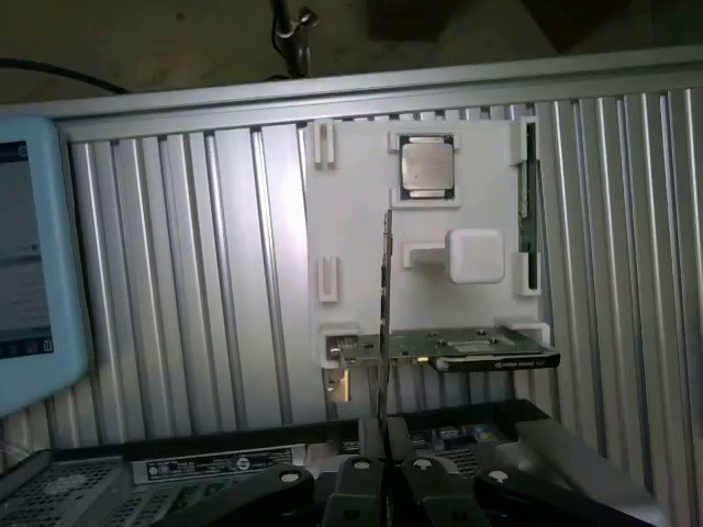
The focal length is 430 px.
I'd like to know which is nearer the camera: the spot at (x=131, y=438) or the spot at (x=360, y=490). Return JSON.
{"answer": "spot at (x=360, y=490)"}
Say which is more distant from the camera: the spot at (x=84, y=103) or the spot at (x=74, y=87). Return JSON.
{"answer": "spot at (x=74, y=87)"}
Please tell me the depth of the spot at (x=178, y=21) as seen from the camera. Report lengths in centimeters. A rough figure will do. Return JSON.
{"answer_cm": 119}
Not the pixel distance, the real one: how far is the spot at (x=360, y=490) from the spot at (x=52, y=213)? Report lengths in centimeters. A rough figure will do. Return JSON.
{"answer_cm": 34}
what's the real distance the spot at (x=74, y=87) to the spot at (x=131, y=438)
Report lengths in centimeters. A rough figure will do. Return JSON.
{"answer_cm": 118}
